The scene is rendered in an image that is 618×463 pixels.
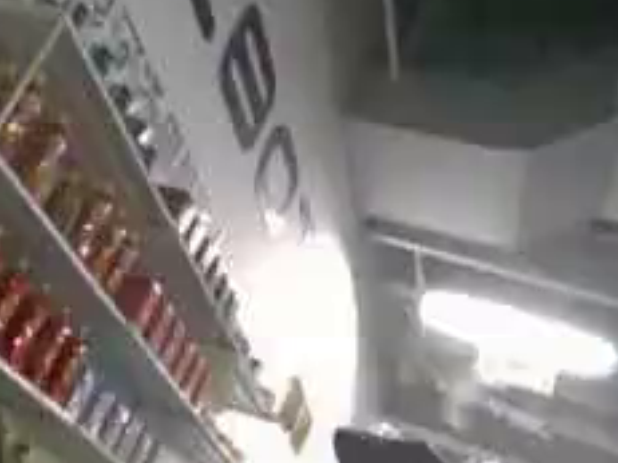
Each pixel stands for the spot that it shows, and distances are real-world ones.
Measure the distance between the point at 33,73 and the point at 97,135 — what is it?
0.286 m

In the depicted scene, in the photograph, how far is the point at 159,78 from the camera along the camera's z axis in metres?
3.016

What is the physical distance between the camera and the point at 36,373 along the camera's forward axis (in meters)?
2.168

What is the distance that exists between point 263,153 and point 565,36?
2057mm

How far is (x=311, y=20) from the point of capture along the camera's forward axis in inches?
168.72

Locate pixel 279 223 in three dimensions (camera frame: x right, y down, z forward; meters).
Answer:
(-0.171, -0.041, 4.683)

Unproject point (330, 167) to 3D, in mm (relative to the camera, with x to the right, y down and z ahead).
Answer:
(100, -371, 5283)

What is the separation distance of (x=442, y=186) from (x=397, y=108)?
580 mm

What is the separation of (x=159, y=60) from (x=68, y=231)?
929 mm

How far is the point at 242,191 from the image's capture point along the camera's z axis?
405.6cm

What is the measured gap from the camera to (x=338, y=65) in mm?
4832

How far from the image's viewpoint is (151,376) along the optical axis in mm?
2984

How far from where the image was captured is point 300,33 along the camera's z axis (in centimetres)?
418.1

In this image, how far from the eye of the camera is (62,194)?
2.237 m

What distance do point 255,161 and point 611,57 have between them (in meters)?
2.194

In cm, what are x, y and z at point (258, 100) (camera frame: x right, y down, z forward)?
(-23.5, -57.0, 391.0)

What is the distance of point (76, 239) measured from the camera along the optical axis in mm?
2286
